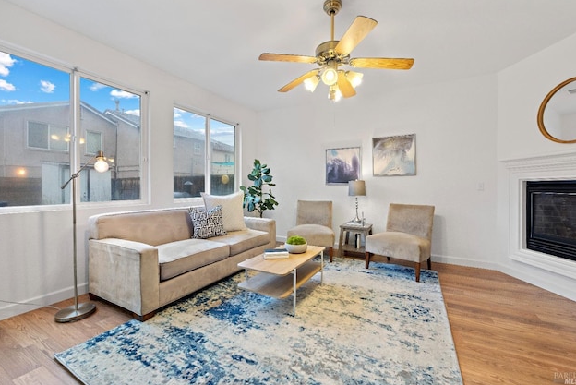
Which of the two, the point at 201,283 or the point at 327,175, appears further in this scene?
the point at 327,175

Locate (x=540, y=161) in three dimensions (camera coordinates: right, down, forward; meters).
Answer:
(2.81, -0.35, 2.74)

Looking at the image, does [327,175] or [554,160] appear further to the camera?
[327,175]

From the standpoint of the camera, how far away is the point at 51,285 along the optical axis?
243 cm

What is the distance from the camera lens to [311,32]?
2.46 meters

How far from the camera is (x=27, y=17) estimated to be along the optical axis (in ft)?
7.42

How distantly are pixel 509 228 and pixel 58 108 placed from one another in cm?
535

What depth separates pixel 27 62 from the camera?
239 centimetres

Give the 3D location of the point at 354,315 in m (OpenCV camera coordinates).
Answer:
(0.58, 1.06, 2.15)

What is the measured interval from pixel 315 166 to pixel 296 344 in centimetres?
328

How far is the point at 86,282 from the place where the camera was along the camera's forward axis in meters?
2.66

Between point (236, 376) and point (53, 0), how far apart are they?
325cm

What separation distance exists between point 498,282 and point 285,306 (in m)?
2.54

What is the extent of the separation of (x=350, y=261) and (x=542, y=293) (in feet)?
6.77

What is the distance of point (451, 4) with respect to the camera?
2.05 metres

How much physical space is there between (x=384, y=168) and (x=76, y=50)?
410cm

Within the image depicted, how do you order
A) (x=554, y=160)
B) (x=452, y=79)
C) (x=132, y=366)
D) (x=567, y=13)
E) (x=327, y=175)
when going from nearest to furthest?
(x=132, y=366), (x=567, y=13), (x=554, y=160), (x=452, y=79), (x=327, y=175)

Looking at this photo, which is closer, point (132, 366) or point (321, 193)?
point (132, 366)

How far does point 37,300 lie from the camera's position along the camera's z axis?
7.67 ft

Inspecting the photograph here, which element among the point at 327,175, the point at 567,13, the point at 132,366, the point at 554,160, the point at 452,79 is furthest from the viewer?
the point at 327,175

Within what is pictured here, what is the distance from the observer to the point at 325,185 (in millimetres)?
4527

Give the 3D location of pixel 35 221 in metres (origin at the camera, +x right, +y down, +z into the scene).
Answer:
(-2.33, 0.26, 2.33)

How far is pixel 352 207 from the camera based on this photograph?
4280 mm
